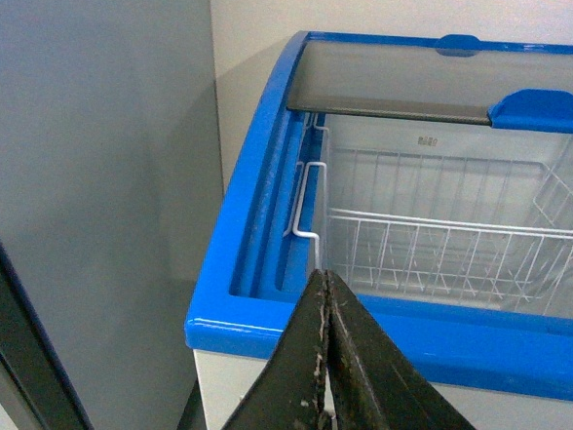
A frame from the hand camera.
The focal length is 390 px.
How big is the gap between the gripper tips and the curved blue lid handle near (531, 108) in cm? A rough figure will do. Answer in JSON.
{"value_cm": 37}
